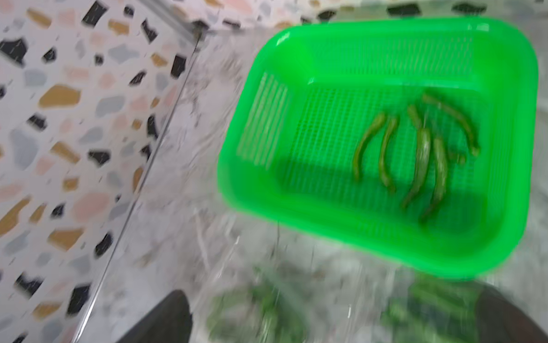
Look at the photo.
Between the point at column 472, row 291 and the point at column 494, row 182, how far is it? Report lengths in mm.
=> 114 mm
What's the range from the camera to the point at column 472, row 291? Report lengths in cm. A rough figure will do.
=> 32 cm
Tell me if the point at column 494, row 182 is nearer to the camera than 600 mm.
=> yep
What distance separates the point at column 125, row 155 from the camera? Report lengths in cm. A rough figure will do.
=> 76 cm
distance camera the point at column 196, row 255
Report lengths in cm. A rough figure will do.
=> 57 cm
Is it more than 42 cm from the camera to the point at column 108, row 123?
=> yep
